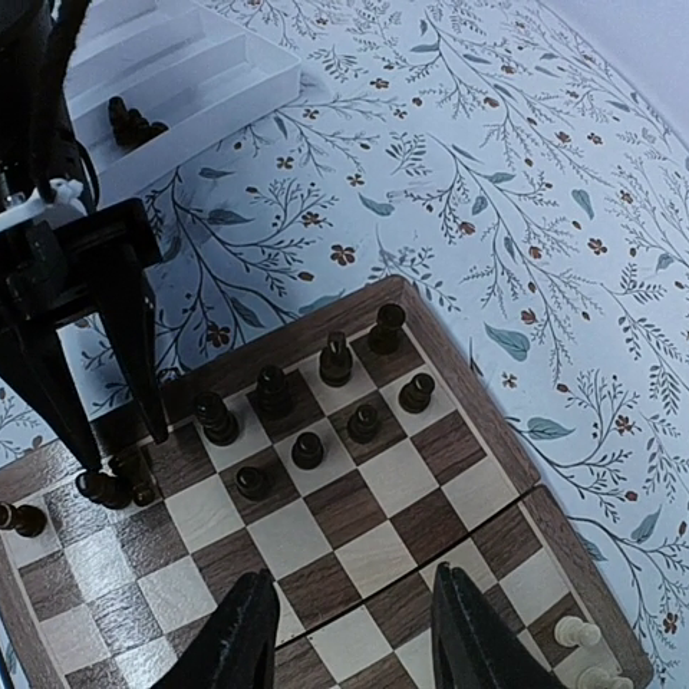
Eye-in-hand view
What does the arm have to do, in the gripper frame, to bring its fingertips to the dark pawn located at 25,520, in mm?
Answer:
It's 156 millimetres left, 73 millimetres down and 75 millimetres forward.
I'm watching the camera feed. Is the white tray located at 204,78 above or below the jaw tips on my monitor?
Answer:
The white tray located at 204,78 appears above the jaw tips in the photo.
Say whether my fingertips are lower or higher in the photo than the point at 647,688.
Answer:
In the photo, the fingertips appear higher than the point at 647,688.
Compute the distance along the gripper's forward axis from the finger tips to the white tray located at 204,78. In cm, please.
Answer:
Something like 38.0 centimetres.
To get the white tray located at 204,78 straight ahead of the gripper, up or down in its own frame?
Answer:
It's up.
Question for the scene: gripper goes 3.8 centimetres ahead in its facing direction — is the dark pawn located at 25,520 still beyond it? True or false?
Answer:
True.
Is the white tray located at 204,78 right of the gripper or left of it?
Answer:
For the white tray located at 204,78, it's left.
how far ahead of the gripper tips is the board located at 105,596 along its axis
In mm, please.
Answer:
62 millimetres along the approach axis.
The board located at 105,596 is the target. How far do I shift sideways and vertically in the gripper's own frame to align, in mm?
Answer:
Aligning the claw with the board located at 105,596 in the gripper frame takes 116 millimetres left and 107 millimetres down.
